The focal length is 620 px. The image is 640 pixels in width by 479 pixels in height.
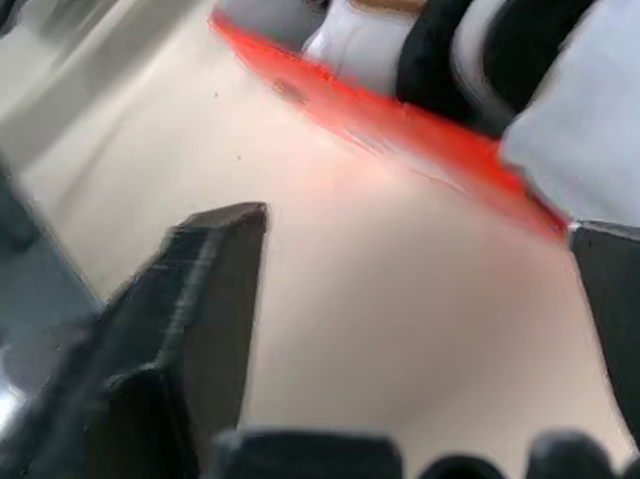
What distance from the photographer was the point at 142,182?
0.349m

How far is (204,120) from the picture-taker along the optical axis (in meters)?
0.344

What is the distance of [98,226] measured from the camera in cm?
35.4

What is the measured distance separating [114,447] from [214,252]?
0.079 ft

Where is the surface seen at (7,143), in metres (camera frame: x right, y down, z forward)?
(-0.215, -0.067, 0.438)

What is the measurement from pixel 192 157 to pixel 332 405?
0.546ft

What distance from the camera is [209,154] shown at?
0.329 m

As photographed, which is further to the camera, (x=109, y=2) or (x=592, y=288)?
(x=109, y=2)

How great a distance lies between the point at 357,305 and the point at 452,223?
4.9 centimetres

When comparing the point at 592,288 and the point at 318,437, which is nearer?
the point at 318,437

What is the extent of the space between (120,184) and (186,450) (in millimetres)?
313

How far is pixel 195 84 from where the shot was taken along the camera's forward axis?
36.1cm

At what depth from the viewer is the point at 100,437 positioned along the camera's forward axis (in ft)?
0.201

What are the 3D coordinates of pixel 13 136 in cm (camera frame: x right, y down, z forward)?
(-21.2, -7.2, 43.9)

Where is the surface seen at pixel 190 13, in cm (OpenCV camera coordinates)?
(-8.3, -14.7, 39.5)

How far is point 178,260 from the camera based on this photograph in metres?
0.075

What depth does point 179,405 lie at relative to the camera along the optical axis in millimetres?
65

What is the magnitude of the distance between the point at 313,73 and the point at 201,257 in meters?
0.138

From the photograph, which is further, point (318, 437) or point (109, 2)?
point (109, 2)

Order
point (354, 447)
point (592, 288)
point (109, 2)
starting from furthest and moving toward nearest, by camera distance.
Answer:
point (109, 2) > point (592, 288) > point (354, 447)

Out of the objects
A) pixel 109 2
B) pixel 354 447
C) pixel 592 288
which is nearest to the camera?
pixel 354 447

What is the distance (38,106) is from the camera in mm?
441

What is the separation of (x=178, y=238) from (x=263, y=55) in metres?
0.160
